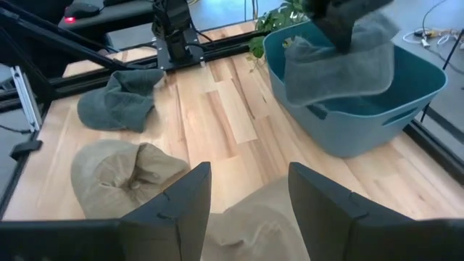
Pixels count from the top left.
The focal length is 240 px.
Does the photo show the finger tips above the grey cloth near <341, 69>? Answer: no
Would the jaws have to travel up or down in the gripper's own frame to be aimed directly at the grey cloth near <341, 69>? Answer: up
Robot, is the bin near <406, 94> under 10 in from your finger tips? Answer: no
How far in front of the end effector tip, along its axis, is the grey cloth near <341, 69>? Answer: 0.20 m
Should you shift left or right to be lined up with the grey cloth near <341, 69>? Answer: right
